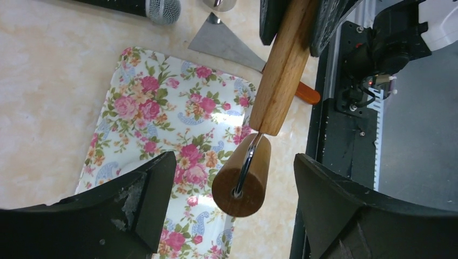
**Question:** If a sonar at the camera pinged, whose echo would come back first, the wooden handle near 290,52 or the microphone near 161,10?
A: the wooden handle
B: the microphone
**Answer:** A

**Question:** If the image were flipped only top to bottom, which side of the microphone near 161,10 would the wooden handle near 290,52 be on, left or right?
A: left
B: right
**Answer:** B

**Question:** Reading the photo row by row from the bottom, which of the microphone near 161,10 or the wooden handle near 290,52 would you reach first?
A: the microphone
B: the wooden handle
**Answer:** B

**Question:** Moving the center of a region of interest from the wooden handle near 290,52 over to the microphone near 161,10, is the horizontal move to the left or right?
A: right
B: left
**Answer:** B

